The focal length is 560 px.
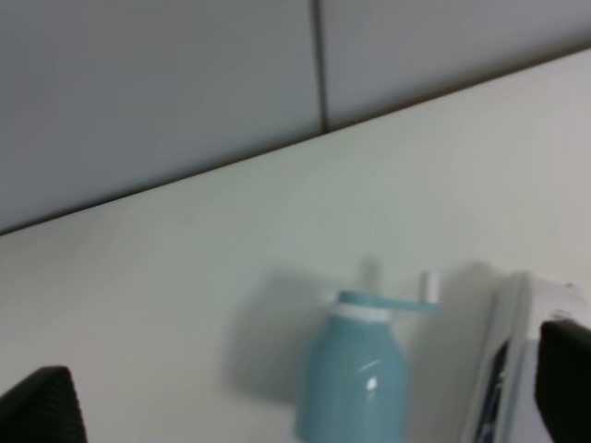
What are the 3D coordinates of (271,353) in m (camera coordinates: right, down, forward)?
(-0.016, 0.093, 0.388)

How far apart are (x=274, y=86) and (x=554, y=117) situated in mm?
206

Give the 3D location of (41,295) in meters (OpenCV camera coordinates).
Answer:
(-0.181, 0.056, 0.406)

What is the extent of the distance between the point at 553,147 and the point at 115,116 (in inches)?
11.39

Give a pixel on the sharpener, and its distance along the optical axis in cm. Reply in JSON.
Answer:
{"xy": [355, 370], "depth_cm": 29.6}

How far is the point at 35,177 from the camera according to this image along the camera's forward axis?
1.129 feet

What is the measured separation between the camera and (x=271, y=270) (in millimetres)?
395

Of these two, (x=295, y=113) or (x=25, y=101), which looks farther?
(x=295, y=113)

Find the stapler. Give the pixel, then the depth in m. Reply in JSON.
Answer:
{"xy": [512, 370], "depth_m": 0.313}

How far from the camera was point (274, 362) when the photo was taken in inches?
15.22

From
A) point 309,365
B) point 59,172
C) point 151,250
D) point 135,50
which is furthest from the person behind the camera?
point 151,250

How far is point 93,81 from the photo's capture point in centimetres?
26.3

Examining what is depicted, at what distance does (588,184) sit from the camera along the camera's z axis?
15.24 inches

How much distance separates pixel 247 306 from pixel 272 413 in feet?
0.241

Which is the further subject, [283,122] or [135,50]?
[283,122]

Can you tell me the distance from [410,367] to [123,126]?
0.239 meters

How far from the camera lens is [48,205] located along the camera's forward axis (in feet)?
1.292

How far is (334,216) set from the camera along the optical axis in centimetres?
39.7

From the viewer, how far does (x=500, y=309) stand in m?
0.372
